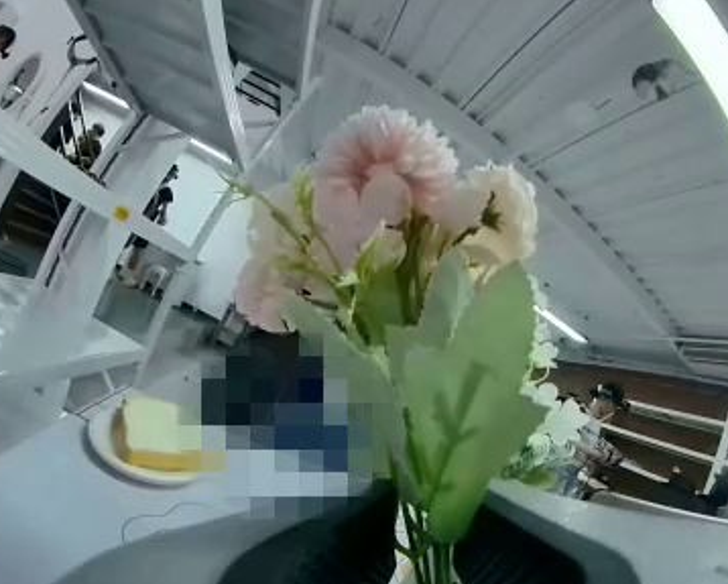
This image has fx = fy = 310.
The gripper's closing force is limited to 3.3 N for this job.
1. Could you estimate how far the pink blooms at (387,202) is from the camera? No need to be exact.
115 mm
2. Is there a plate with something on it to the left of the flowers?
Yes, there is.
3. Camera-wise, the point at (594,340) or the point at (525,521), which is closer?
The point at (525,521)
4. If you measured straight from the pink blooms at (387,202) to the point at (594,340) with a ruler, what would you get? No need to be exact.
4907 mm
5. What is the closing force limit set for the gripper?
The closing force limit is 3.3 N.
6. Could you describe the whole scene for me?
A bunch of pale pink and cream flowers with broad green leaves stands close to the camera, in front of a white tabletop. Behind it is a large indoor space with white beams, a panelled ceiling and bright strip lights, and a few people can be seen in the background. Part of the picture is hidden by a pixelated patch.
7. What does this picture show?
It shows a close-up of pink and cream flowers with green leaves in a bright indoor space, with a plate of food on a white surface to the left.
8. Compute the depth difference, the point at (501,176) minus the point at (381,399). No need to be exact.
23 mm
